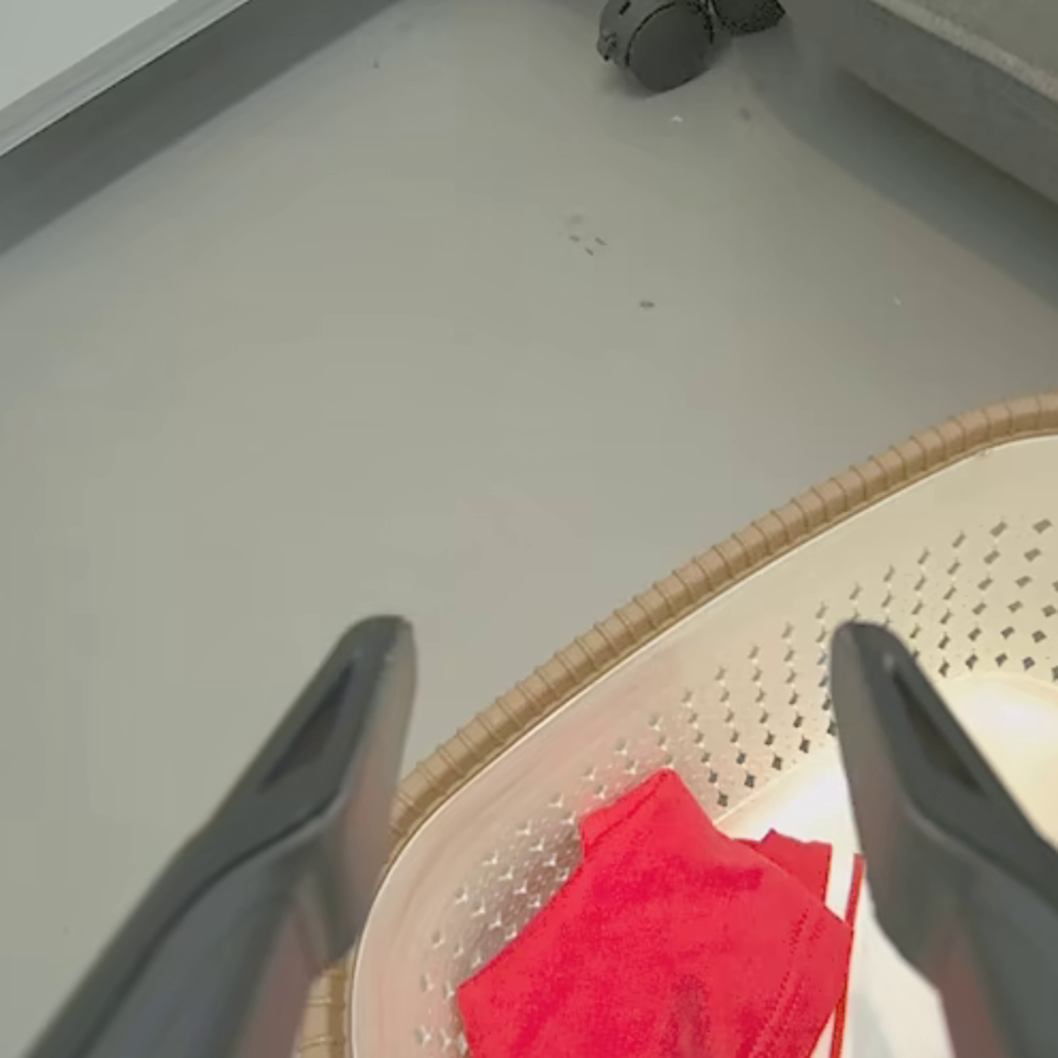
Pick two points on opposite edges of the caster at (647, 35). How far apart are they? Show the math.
Real span ≈ 6.8 cm
Opposite edges: (599, 21), (710, 54)
Span in the image = √((710 - 599)² + (54 - 21)²) = 116 px
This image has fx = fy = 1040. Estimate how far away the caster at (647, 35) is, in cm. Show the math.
Distance from the camera = focal length · real span / span in the image = 1040 · 6.8 / 116 = 61.0 cm
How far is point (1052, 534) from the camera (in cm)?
33.3
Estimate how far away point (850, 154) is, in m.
0.588
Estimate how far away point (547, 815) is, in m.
0.341
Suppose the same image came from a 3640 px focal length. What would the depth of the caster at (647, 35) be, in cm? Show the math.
Distance from the camera = focal length · real span / span in the image = 3640 · 6.8 / 116 = 213.4 cm
